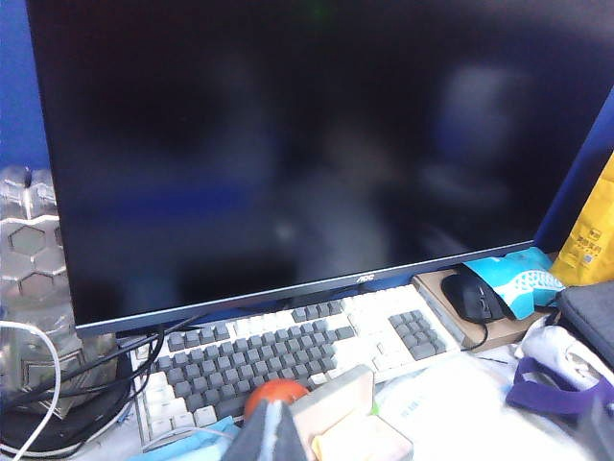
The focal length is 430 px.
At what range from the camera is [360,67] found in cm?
36.3

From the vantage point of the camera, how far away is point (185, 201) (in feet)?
1.184

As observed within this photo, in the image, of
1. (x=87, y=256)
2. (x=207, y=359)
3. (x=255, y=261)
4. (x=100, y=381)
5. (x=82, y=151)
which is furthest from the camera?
(x=207, y=359)

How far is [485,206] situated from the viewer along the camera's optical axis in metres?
0.555

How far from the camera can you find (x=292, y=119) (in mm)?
361

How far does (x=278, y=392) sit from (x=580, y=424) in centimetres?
42.8

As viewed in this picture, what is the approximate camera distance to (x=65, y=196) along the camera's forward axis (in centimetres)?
31.7

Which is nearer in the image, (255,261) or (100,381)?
(255,261)

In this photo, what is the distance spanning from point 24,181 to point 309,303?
1.289 ft

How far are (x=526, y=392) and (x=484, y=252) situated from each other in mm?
191

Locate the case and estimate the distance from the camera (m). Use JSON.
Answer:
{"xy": [339, 410], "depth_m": 0.448}

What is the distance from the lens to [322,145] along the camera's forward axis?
0.389m

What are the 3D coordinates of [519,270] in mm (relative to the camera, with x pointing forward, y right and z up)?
(786, 367, -69)

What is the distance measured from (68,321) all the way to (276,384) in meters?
0.221

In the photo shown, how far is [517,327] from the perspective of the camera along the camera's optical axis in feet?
2.376

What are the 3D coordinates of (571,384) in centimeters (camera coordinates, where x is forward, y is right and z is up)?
(60.0, 35.1, -21.0)

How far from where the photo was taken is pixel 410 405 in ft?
1.910

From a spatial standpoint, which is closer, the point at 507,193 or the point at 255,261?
the point at 255,261
